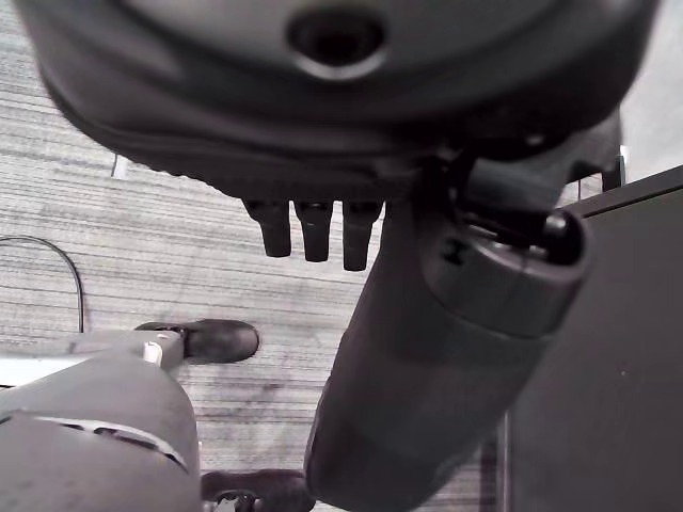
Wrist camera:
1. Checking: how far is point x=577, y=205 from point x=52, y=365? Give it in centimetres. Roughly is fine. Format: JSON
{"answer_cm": 45}
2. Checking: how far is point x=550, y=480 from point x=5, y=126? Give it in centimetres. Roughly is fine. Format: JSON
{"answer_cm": 93}
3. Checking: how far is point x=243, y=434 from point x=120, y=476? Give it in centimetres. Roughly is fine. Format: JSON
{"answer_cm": 56}
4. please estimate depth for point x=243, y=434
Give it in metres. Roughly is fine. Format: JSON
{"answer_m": 0.58}
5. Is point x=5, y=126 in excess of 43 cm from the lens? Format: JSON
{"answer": true}
